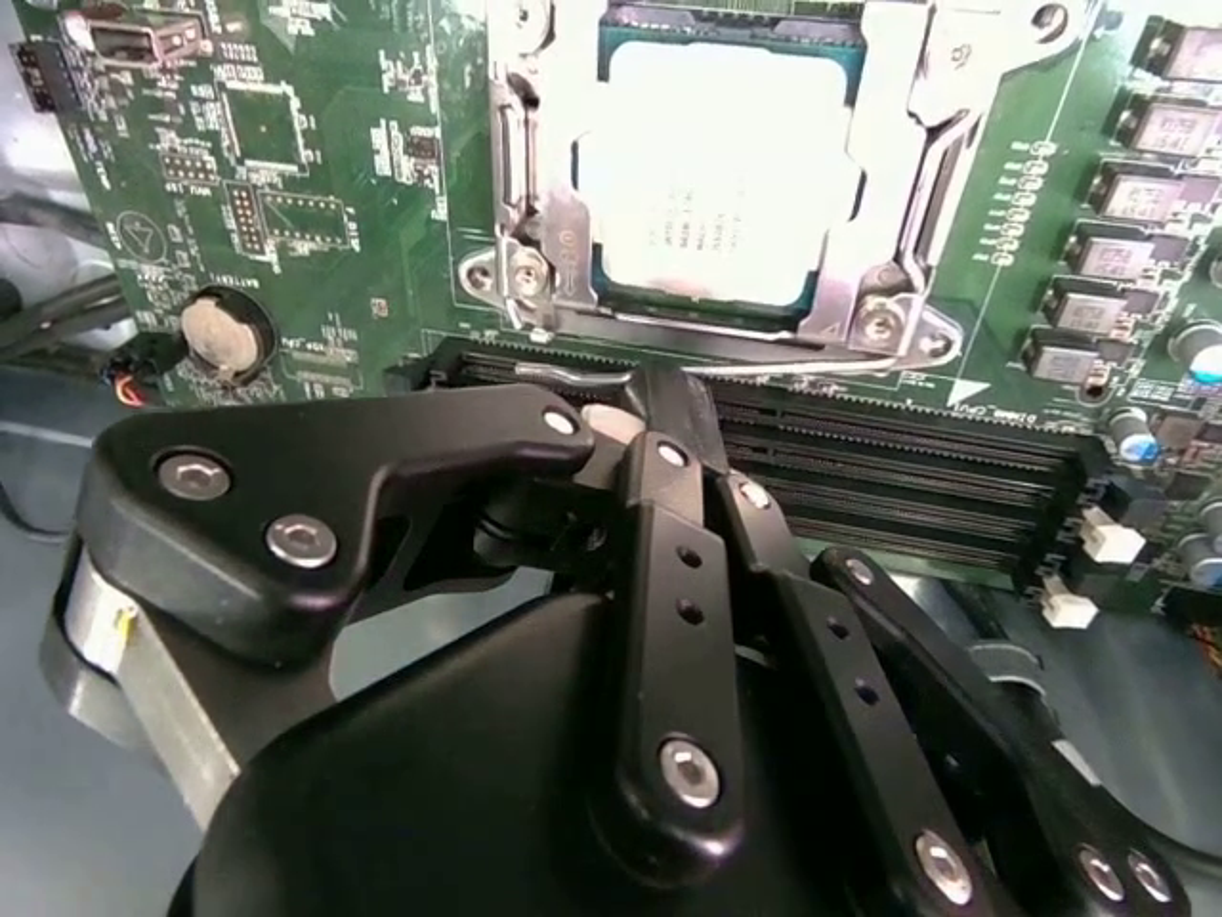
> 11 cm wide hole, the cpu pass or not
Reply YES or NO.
YES
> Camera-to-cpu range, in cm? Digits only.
13.3
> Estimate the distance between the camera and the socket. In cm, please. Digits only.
14.3
